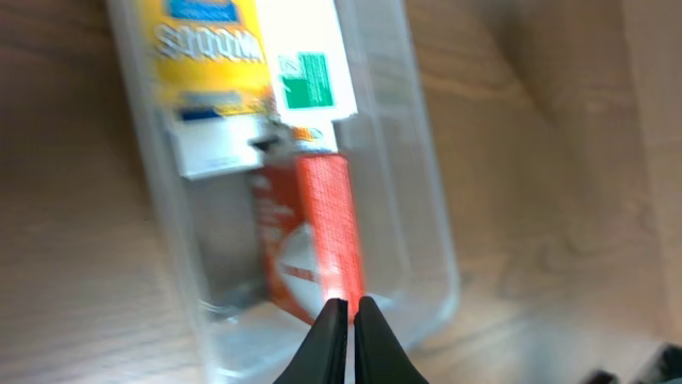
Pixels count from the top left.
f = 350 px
What's the depth to pixel x=661, y=198 (millimetres)? Just the number.
686
how far away is pixel x=457, y=158 from the camera in this shot
(in millimetres) Just the number.
353
Say the depth of pixel x=173, y=364. (in millimetres) Just the number.
195
How far is pixel x=578, y=188 from where the picture was taken (millimetres)? Just the number.
505
